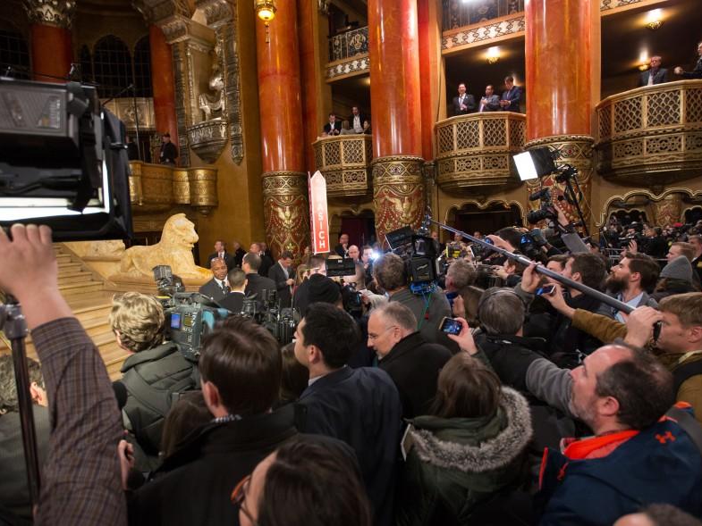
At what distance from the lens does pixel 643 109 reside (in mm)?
7099

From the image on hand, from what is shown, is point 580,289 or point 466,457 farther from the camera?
point 580,289

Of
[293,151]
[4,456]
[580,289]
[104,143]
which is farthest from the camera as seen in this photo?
[293,151]

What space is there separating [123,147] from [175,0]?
12.8 m

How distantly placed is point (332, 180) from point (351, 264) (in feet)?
24.0

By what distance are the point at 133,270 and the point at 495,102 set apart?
8.02 metres

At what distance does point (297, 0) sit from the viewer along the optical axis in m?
11.4

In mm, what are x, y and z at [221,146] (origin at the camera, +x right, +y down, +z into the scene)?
(-3461, -3128, 11511)

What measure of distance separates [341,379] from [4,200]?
1135mm

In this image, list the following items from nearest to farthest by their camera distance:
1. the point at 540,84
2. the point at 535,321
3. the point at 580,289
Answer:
the point at 580,289 → the point at 535,321 → the point at 540,84

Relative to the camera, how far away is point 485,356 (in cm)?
203

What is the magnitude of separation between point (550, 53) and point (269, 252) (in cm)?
721

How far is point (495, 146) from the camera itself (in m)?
8.61

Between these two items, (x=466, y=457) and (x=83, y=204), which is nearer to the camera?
(x=83, y=204)

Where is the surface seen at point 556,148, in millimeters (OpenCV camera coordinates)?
(3546, -1970, 7290)

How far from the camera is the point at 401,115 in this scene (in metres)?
8.95

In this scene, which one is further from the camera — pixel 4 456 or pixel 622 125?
pixel 622 125

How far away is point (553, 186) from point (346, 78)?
21.3 ft

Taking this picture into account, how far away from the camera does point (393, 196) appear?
9.01 metres

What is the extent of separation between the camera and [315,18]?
36.5ft

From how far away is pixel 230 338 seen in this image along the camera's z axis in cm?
112

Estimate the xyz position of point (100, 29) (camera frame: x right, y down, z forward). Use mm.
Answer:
(-8081, -7536, 13999)

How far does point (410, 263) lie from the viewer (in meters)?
2.69
